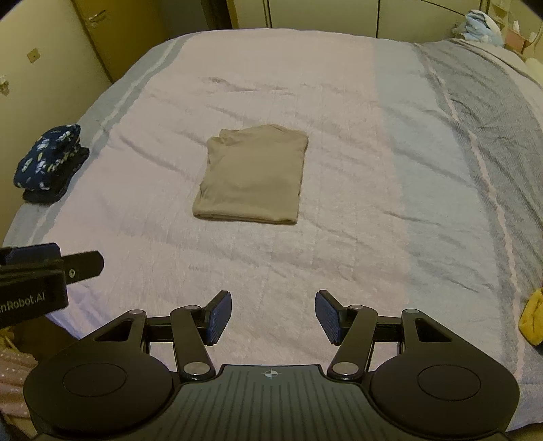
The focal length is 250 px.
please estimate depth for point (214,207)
0.539 meters
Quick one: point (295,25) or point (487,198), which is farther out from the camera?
point (295,25)
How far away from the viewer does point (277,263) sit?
0.466 meters
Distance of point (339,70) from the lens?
0.771 meters
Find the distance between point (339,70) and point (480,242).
0.753 meters
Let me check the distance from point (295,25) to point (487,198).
1.868 meters
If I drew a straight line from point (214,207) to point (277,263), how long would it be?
0.191 meters
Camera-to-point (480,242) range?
0.425 meters
